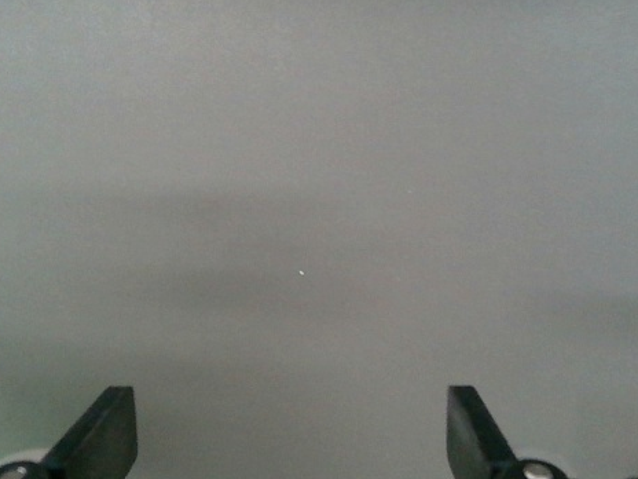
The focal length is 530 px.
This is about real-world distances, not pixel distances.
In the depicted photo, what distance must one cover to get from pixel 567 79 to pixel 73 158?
44.2 centimetres

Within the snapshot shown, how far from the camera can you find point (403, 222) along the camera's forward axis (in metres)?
0.460

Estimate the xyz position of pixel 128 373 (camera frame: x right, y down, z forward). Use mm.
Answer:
(-203, 143, 571)

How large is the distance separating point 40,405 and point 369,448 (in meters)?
0.376

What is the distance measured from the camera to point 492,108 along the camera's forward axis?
0.417 meters

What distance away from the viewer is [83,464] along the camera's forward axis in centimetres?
12.3

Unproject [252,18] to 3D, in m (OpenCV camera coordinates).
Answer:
(-0.056, -0.184, 0.435)

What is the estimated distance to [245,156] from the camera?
47.2 centimetres

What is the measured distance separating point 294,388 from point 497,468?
0.435 metres

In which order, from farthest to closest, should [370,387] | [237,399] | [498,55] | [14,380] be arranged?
[14,380], [237,399], [370,387], [498,55]

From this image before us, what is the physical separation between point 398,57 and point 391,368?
0.916 ft

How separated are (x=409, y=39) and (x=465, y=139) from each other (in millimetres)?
92

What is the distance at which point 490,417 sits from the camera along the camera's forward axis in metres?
0.130

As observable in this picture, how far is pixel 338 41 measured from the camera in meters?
0.426

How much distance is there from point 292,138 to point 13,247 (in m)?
0.326

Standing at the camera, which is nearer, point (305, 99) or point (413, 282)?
point (305, 99)

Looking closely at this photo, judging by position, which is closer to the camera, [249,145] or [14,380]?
[249,145]

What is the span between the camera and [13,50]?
1.596ft

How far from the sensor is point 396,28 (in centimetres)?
41.4

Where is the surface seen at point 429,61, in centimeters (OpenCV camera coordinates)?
(8.8, -14.2, 41.7)

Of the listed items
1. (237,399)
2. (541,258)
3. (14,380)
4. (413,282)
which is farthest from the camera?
(14,380)

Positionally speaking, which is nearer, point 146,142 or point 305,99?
point 305,99

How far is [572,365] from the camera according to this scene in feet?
1.534
